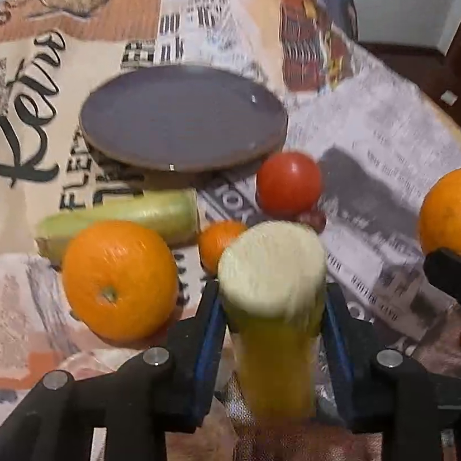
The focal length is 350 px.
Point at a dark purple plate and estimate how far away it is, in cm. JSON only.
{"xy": [179, 118], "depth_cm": 31.4}
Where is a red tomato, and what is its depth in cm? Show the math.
Location: (288, 179)
Edge pixels: (256, 184), (322, 184)
Size in the image = 322 − 256 = 66 px
Actual size ≈ 4.8 cm
Depth = focal length × actual size ÷ size in the image = 350 × 4.8 ÷ 66 = 25.5 cm
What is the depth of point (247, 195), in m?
0.27
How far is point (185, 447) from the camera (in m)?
0.13
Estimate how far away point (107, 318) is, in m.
0.15
